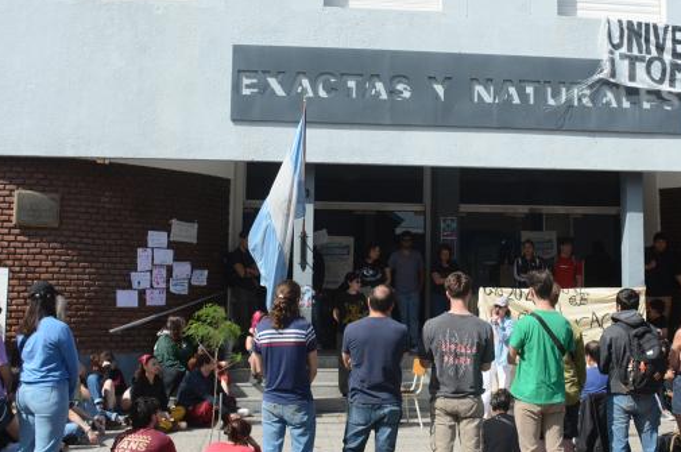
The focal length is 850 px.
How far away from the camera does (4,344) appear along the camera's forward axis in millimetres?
7734

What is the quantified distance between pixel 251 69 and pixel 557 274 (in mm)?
6152

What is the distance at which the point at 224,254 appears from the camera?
13.7 meters

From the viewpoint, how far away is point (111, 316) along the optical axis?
12324mm

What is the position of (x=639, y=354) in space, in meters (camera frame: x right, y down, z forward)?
(2.53, 1.08, 7.08)

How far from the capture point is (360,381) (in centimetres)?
686

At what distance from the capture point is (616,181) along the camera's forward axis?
1532 cm

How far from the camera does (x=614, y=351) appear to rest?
716 cm

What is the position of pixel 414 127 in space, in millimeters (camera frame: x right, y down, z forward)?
(1032, -1368, 11779)

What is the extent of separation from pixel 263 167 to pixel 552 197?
17.1 ft

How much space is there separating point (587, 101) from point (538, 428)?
6431 mm

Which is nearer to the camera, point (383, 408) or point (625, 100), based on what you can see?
point (383, 408)

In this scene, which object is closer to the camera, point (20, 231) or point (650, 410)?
point (650, 410)

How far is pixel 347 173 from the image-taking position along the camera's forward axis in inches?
579

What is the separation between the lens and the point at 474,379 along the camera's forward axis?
6.78m

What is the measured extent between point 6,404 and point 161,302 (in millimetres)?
5485

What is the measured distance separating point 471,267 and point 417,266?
2.08 m

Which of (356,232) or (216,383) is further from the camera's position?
(356,232)

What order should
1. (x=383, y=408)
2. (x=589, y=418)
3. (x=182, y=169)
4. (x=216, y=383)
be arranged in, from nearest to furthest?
(x=383, y=408) → (x=589, y=418) → (x=216, y=383) → (x=182, y=169)

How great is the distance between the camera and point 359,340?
6.89 metres

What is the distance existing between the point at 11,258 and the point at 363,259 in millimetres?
5706

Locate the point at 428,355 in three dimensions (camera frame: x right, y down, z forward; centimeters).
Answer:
(73, 107, 710)

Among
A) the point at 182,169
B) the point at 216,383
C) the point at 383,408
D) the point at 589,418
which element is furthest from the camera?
the point at 182,169
